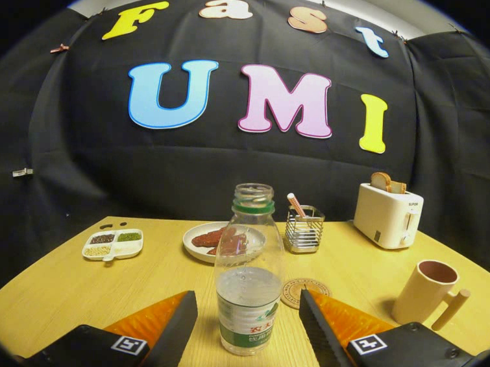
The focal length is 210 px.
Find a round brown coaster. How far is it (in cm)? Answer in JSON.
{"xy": [291, 289], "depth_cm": 32.7}
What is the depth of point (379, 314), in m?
0.25
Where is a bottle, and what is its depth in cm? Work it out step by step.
Pixel: (251, 250)
Opposite edges: (214, 267), (282, 270)
Span in pixels = √((282 - 214)² + (270 - 267)²) = 68 px
True span ≈ 5.1 cm
Depth = focal length × true span / span in pixels = 210 × 5.1 / 68 = 15.8 cm
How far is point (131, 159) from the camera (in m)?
0.61
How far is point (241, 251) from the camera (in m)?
0.14
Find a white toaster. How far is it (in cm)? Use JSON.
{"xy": [387, 214], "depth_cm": 47.8}
